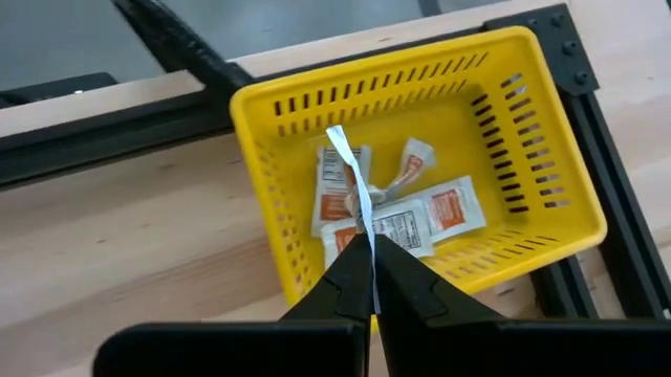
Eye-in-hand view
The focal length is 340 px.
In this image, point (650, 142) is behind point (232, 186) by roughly 4.7 centimetres.
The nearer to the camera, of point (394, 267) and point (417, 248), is point (394, 267).
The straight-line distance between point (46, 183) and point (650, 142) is 38.4 centimetres.
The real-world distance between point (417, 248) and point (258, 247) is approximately 9.2 centimetres.
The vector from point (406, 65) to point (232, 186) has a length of 11.5 centimetres.
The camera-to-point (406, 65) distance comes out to 16.5 centimetres.
